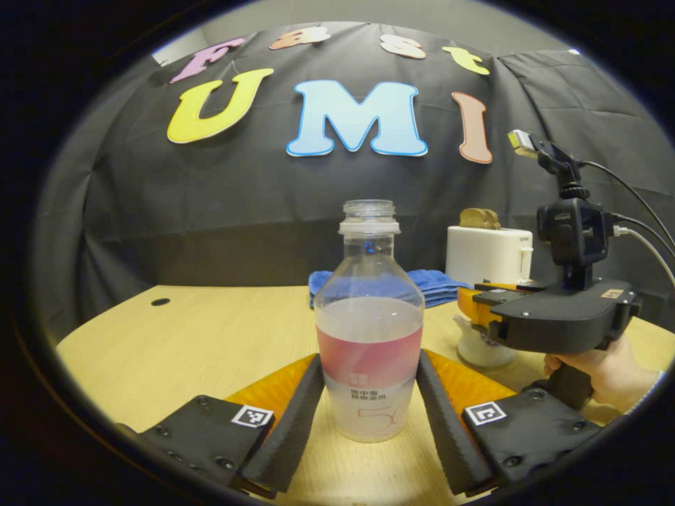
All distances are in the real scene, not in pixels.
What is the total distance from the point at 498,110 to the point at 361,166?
625 millimetres

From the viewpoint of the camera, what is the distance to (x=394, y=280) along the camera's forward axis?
0.106 m

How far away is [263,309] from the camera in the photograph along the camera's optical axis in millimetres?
439

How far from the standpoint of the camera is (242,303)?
47.0 centimetres

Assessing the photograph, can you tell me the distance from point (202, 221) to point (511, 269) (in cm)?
78.0

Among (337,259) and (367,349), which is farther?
(337,259)

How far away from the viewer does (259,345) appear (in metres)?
0.303

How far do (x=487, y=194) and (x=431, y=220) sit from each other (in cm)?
21.9

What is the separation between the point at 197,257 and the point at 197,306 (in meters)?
0.188

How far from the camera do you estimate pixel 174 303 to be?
1.476 ft

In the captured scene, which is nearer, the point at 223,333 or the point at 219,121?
the point at 223,333

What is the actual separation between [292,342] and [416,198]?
1.581 feet

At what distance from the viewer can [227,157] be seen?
521mm

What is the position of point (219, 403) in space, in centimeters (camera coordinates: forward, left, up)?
(6.6, 5.4, -7.1)

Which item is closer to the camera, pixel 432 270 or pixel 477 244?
pixel 477 244

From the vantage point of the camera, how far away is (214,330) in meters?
0.340

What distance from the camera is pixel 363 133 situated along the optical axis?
1.697ft

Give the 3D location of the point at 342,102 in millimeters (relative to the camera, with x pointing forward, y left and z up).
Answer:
(501, 3, 481)

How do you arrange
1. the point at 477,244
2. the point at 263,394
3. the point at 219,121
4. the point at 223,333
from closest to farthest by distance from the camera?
the point at 263,394 < the point at 223,333 < the point at 477,244 < the point at 219,121

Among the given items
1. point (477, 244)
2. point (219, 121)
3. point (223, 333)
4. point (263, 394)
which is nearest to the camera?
point (263, 394)

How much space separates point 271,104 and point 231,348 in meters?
0.687

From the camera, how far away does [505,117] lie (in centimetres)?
50.1

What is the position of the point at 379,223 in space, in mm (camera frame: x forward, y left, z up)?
(106, -20, 17)
